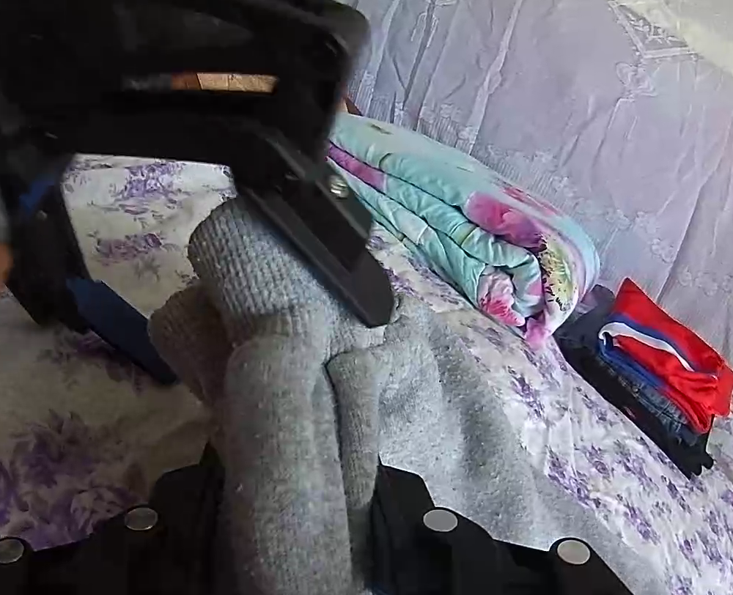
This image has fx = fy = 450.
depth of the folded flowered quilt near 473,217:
51cm.
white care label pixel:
No white care label in this image.
